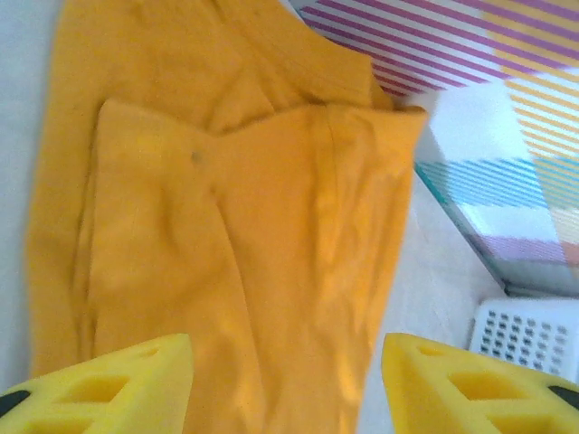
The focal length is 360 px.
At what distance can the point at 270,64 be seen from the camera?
18.1 cm

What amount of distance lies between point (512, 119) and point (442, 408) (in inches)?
8.78

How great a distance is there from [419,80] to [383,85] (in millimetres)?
24

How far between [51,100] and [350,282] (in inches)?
7.23

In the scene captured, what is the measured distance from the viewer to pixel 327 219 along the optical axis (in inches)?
8.16

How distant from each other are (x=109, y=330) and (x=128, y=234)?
0.037 meters

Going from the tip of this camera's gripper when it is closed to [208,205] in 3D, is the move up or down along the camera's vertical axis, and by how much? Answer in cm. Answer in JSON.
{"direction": "up", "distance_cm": 4.1}

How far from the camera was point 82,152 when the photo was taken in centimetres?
12.5

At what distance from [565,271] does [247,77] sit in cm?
46.9

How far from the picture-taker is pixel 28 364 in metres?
0.121

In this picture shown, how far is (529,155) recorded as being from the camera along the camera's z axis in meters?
0.252

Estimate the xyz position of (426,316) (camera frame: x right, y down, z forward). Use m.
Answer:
(0.137, 0.094, 0.341)

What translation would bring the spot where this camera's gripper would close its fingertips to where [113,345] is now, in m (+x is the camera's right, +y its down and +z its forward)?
(-0.066, 0.014, 0.042)

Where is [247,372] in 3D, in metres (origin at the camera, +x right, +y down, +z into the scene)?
(-0.019, 0.079, 0.181)

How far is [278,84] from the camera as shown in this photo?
186 mm

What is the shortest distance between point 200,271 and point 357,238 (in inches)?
4.24

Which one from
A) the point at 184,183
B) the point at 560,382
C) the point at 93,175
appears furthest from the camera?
the point at 184,183

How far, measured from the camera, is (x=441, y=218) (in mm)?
343

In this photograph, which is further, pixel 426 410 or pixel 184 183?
pixel 184 183

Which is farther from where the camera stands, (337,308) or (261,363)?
(337,308)

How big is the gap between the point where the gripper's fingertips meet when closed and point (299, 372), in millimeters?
132

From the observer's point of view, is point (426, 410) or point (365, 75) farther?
point (365, 75)

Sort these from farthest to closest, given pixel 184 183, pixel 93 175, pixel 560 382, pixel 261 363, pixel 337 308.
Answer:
pixel 337 308 → pixel 261 363 → pixel 184 183 → pixel 93 175 → pixel 560 382

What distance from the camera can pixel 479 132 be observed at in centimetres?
24.7

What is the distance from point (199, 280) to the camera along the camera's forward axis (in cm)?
15.7

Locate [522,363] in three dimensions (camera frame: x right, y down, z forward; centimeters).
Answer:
(25.3, 15.5, 37.4)

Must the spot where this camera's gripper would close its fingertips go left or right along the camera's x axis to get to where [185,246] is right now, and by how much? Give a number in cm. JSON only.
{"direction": "left", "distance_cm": 4.3}
